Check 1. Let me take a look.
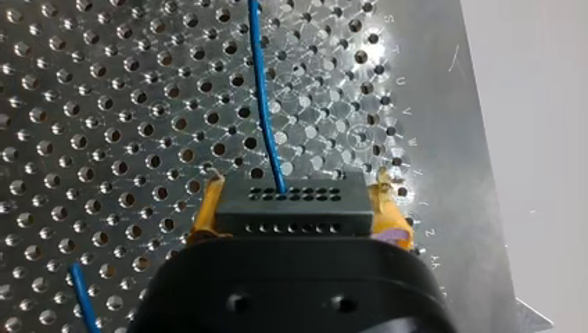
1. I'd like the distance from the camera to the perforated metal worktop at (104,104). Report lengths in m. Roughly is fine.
0.25 metres
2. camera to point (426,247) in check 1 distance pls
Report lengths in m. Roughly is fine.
0.27 metres
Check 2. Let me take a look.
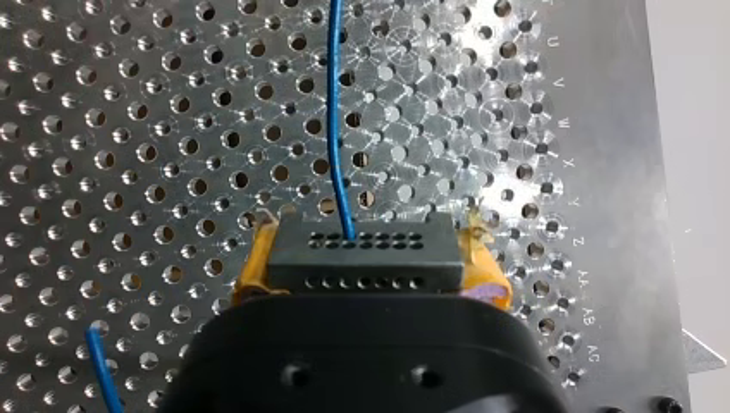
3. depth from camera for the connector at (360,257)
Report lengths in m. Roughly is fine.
0.11 metres
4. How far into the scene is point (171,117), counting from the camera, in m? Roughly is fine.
0.25 metres
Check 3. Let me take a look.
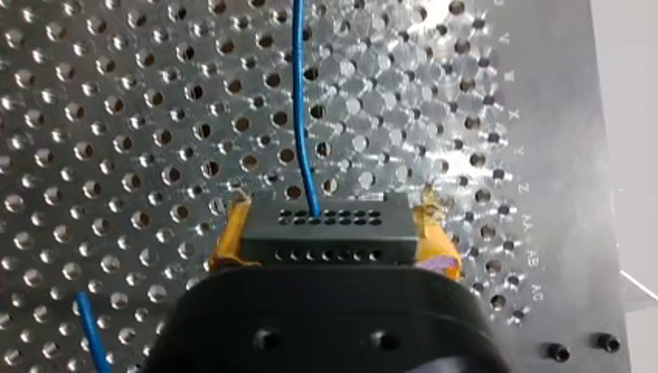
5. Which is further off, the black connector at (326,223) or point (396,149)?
point (396,149)
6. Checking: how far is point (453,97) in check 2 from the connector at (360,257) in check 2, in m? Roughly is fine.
0.17 metres
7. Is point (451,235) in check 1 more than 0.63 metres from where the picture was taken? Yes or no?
no
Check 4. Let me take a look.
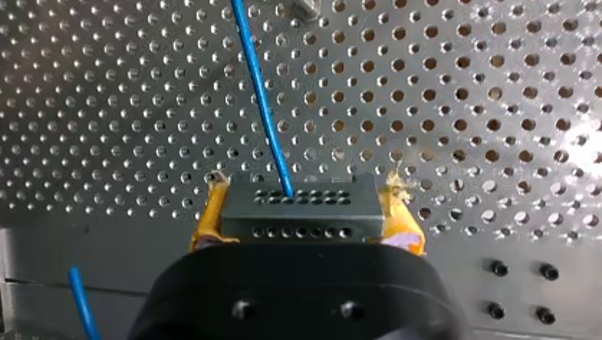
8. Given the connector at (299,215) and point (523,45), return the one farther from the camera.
point (523,45)
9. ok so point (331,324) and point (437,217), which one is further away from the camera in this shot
point (437,217)
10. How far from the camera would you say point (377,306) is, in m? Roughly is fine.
0.07 metres
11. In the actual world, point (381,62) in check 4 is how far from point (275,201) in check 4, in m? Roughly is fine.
0.20 metres
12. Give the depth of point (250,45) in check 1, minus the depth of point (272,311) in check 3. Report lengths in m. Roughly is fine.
0.18 metres
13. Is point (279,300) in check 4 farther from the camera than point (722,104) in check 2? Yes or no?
no
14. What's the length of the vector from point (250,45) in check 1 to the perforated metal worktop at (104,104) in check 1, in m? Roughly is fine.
0.10 metres
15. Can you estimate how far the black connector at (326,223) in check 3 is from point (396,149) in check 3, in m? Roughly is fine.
0.14 metres
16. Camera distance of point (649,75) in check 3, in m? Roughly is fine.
0.26 metres
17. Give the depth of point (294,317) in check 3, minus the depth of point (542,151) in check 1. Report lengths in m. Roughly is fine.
-0.21 metres
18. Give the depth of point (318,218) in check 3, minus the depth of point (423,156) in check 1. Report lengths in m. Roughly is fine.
-0.16 metres
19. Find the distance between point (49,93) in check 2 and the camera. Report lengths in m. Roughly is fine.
0.24 metres
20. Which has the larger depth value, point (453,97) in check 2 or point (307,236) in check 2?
point (453,97) in check 2
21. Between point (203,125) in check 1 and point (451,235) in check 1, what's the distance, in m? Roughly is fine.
0.18 metres
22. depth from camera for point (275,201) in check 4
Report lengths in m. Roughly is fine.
0.11 metres
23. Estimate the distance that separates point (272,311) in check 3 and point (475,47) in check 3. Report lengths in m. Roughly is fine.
0.21 metres
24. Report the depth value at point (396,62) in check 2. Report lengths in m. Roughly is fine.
0.25 metres
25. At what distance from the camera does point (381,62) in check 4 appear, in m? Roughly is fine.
0.29 metres
